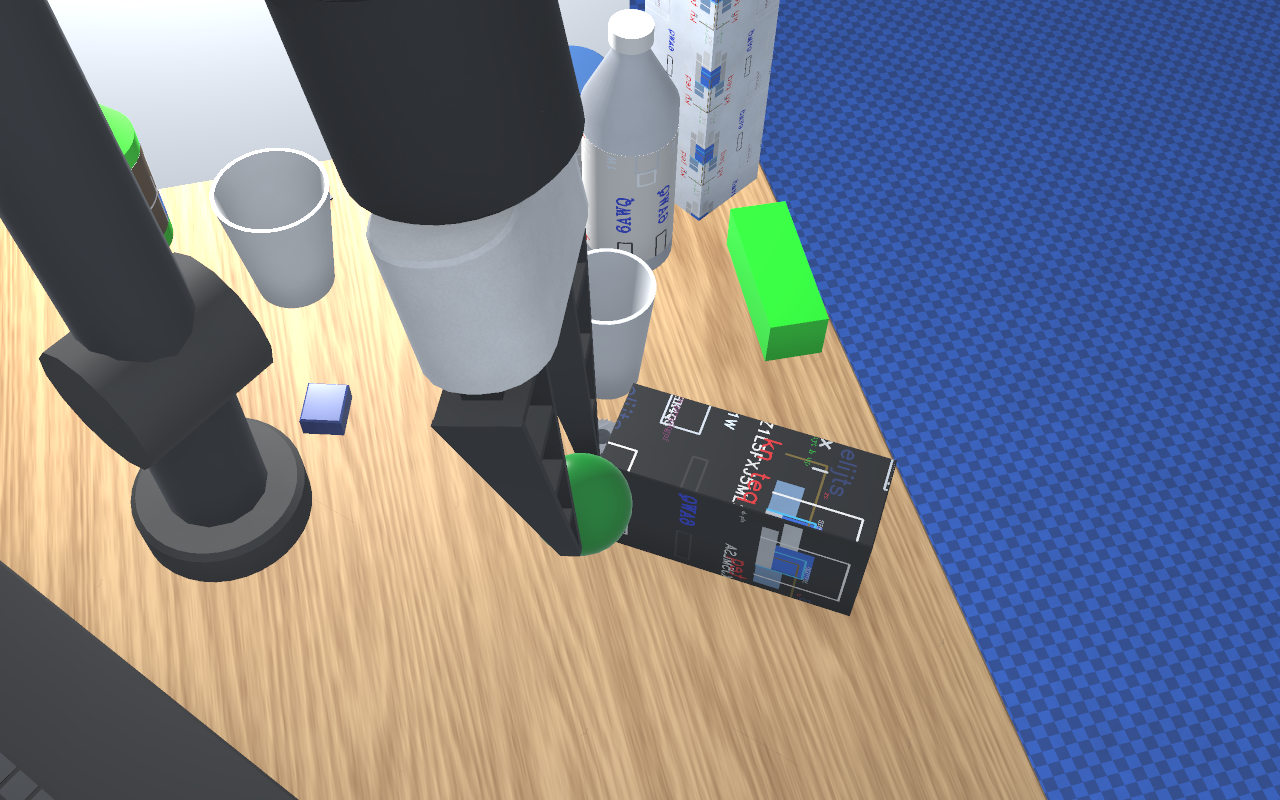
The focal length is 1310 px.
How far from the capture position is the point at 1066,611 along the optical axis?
6.221 ft

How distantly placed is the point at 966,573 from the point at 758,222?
109.0cm

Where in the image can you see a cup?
[273,202]

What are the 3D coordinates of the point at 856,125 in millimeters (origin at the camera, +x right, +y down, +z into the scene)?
(408, -518, 2474)

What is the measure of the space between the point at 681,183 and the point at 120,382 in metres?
0.48

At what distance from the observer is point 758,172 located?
1075mm

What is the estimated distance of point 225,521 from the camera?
833 millimetres

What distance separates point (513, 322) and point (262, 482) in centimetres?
52.3

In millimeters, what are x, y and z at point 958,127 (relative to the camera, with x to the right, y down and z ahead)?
(601, -514, 2476)

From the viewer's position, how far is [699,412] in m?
0.82

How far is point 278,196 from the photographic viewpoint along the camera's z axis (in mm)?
972

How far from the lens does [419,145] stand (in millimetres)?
332

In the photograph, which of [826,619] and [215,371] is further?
[826,619]

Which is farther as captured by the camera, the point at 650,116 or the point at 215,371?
the point at 650,116

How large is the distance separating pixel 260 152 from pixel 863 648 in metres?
0.54

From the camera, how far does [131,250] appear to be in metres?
0.66

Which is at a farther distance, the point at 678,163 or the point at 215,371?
the point at 678,163

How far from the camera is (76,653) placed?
2.649ft
